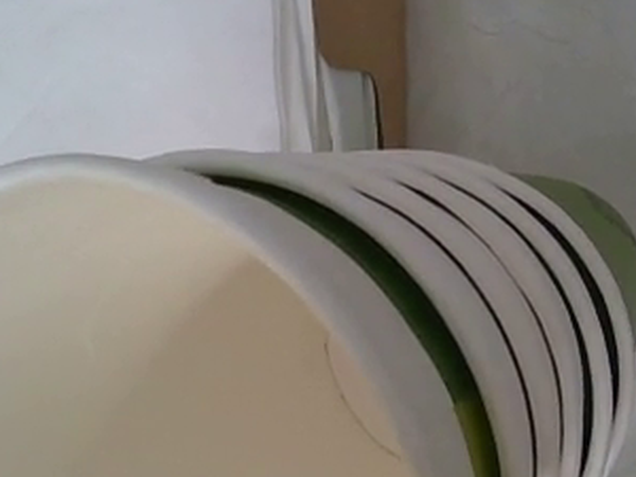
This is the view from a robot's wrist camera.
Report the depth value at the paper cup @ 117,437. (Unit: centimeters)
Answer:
14.5 centimetres
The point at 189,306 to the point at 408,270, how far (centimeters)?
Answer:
5.9 centimetres
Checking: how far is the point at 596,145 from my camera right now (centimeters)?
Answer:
24.6 centimetres
